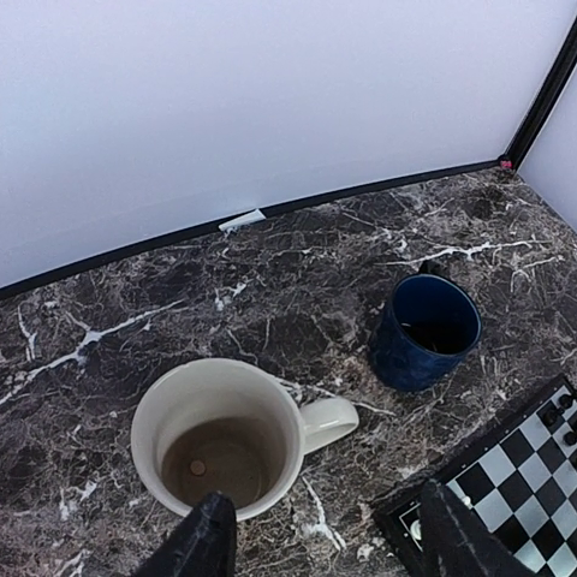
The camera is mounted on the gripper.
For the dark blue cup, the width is 113 millimeters.
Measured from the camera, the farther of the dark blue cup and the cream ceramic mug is the dark blue cup.
